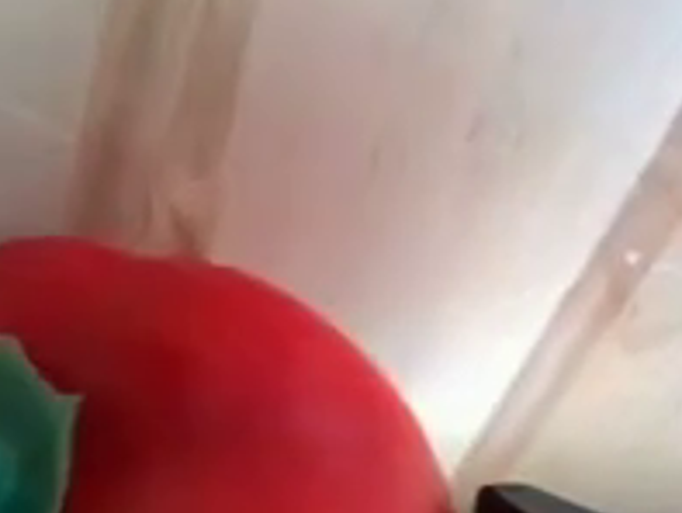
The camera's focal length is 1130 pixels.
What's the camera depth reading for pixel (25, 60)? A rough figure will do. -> 11 cm
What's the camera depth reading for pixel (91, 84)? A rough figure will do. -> 12 cm
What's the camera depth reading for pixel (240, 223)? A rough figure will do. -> 13 cm
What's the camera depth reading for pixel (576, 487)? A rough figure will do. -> 18 cm
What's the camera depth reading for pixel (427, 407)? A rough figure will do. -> 16 cm
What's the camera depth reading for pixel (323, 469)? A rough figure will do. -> 9 cm
